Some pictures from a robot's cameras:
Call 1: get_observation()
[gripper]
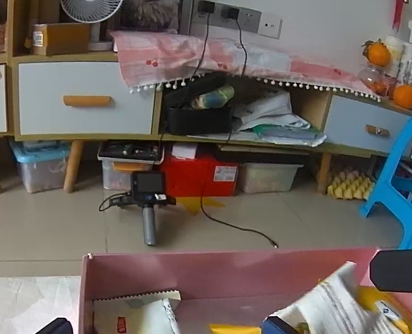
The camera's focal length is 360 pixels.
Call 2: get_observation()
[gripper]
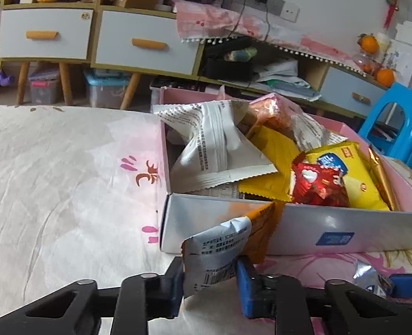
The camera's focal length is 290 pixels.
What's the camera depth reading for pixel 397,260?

21.8 centimetres

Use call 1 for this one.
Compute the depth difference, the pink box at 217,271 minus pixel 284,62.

-80.5 centimetres

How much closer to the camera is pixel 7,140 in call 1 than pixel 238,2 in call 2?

19.9 centimetres

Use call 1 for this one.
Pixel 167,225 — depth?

94.1 centimetres

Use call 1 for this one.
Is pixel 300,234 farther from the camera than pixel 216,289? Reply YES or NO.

YES

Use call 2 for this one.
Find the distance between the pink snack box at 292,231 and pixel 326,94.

116.3 centimetres

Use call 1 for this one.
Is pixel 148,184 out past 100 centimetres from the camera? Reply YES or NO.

NO

